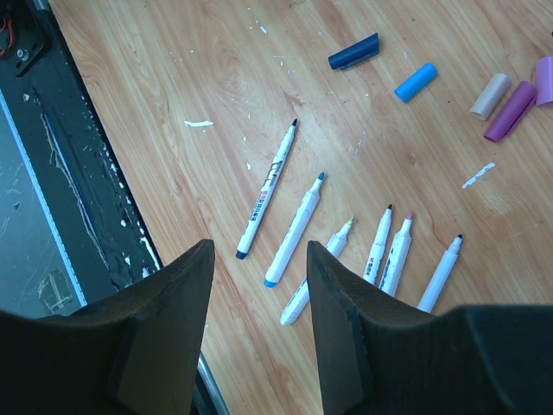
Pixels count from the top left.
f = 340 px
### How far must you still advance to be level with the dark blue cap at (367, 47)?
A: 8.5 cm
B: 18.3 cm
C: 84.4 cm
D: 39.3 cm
B

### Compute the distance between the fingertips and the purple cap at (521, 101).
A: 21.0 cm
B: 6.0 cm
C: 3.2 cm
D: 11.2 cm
A

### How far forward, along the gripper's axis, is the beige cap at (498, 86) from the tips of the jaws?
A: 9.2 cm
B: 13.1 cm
B

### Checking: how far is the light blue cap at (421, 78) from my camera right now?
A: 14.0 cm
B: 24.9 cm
B

